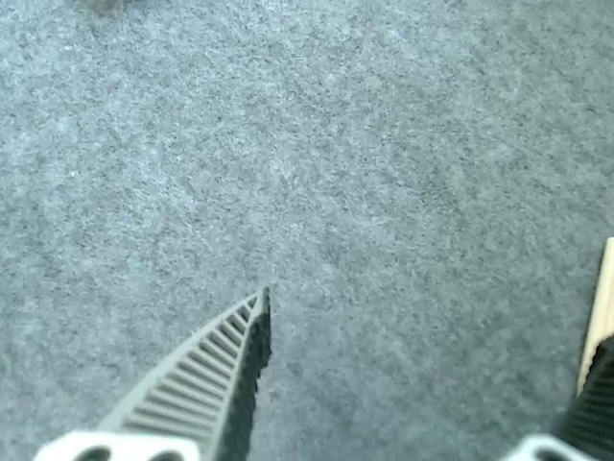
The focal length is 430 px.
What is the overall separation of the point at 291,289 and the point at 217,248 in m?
0.04

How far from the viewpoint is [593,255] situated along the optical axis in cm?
19.9

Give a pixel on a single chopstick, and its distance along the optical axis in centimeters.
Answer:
[600,307], 18.7 centimeters

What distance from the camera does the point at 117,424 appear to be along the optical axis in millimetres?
80

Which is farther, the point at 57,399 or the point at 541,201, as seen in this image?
the point at 541,201

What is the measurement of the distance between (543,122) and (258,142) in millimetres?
146

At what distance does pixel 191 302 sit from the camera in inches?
6.69

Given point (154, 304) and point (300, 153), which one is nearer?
point (154, 304)

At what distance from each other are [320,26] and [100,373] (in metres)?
0.19

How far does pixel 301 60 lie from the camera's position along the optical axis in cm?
21.4

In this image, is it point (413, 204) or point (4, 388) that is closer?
point (4, 388)

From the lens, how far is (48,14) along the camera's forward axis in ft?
0.67

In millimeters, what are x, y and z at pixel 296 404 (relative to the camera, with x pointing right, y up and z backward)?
(-3, -65, -163)

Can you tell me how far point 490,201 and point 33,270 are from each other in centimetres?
19.5

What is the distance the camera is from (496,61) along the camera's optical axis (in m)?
0.23

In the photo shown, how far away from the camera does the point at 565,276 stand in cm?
19.4

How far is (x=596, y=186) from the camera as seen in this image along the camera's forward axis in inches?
8.37

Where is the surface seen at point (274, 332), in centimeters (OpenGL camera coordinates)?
(-1.2, -4.0, -17.0)
